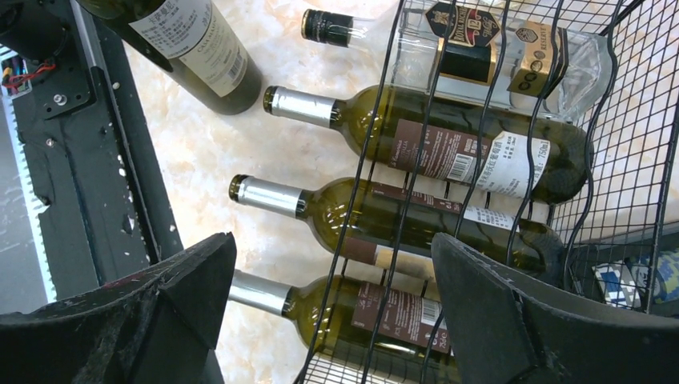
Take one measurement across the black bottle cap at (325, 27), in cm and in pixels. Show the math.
Real span ≈ 4.7 cm
Edge pixels: (302, 23), (349, 32)
Span in the image = √((349 - 302)² + (32 - 23)²) = 48 px
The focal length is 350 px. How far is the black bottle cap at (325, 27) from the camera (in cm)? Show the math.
Distance from the camera = focal length · real span / span in the image = 350 · 4.7 / 48 = 34.3 cm
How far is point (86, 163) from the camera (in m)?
0.413
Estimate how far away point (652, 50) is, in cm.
35.6
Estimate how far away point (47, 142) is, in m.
0.414
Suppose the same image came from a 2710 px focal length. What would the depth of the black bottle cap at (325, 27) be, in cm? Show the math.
Distance from the camera = focal length · real span / span in the image = 2710 · 4.7 / 48 = 265.4 cm
